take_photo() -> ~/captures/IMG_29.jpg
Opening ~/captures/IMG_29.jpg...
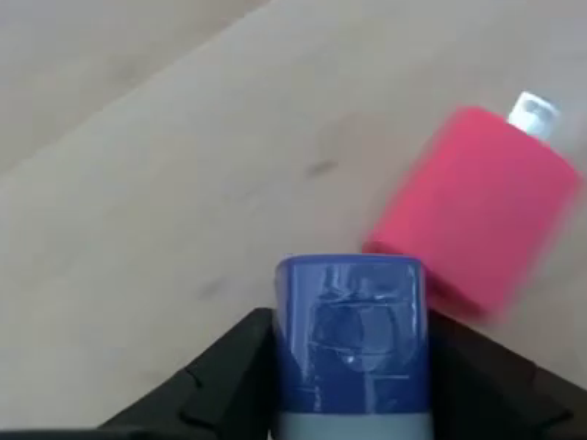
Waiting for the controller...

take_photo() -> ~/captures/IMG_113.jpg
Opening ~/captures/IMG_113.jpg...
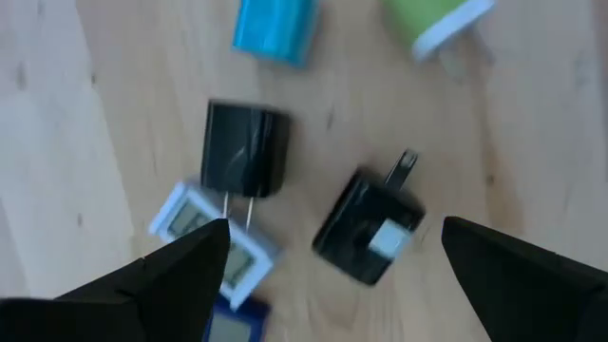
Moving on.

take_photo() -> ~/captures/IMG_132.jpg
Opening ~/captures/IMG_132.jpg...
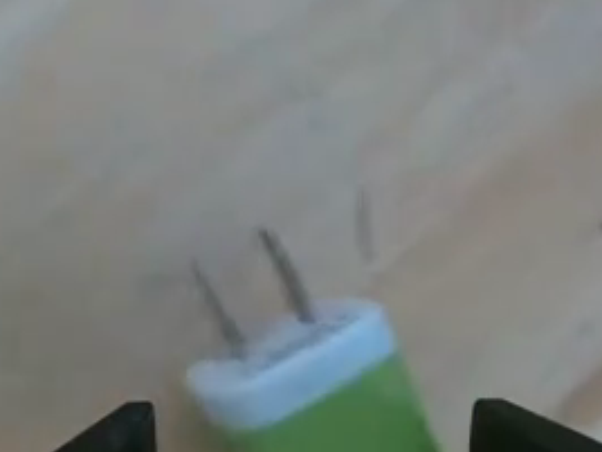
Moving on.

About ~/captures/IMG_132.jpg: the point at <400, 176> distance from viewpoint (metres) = 0.149
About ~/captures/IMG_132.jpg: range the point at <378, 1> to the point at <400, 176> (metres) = 0.035
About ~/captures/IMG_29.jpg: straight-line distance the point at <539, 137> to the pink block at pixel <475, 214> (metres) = 0.056
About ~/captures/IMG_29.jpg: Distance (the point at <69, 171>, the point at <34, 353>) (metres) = 0.055
